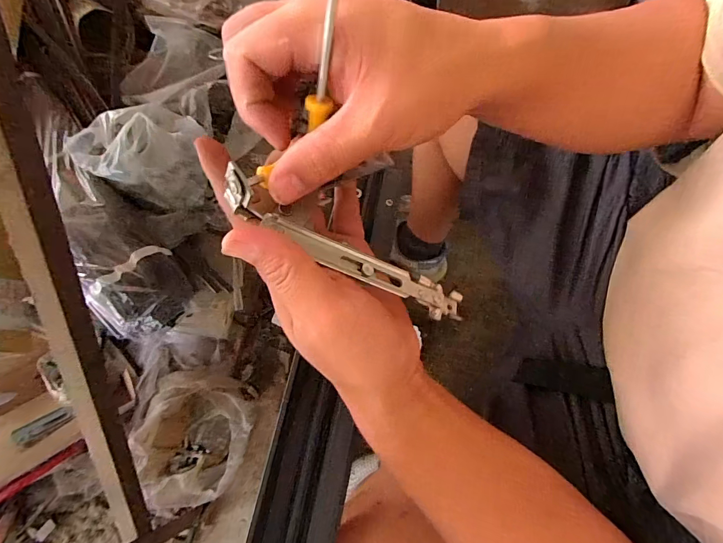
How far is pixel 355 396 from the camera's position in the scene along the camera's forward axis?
0.21m

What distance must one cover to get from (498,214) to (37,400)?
38.17 inches

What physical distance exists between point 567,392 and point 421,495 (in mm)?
235

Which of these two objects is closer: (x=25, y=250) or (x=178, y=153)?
(x=25, y=250)

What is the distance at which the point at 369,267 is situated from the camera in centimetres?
22.5

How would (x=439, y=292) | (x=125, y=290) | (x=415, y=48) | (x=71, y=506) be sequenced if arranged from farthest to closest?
(x=71, y=506) > (x=125, y=290) > (x=439, y=292) > (x=415, y=48)

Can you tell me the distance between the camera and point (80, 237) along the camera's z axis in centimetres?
57.1

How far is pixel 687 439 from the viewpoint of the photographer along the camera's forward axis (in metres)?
0.26

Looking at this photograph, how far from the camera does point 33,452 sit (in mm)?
700

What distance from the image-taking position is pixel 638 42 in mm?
256

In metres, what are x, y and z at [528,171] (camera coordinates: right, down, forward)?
(0.199, -0.118, 0.447)

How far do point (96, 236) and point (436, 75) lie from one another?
588 millimetres

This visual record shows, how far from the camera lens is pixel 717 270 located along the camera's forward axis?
0.816 feet

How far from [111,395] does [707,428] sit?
36.26 inches

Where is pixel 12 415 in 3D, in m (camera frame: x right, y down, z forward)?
(-0.700, 0.289, 0.753)

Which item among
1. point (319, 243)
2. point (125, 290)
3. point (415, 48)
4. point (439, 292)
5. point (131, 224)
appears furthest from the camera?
point (131, 224)

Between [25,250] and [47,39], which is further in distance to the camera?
[47,39]

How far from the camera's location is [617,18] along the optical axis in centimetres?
25.9

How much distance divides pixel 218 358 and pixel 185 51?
2.166 feet

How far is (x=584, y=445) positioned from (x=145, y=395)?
2.521 feet

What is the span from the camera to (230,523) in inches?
29.18

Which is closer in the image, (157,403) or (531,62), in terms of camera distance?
(531,62)

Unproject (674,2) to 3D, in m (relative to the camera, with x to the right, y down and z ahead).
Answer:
(0.225, -0.193, 0.269)
